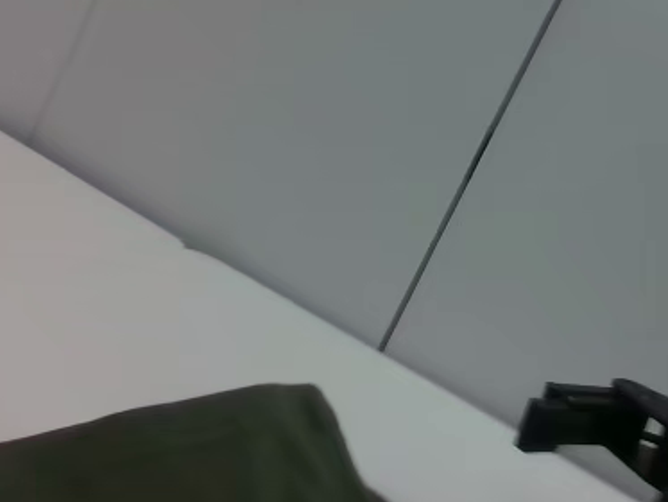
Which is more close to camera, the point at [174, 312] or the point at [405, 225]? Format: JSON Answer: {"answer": "point at [174, 312]"}
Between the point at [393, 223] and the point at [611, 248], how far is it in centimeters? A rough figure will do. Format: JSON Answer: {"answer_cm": 18}
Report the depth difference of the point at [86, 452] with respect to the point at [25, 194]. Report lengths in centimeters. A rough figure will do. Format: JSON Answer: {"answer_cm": -38}
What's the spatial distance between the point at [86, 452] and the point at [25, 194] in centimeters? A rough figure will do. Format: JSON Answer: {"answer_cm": 42}
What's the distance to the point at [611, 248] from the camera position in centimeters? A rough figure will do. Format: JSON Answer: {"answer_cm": 83}
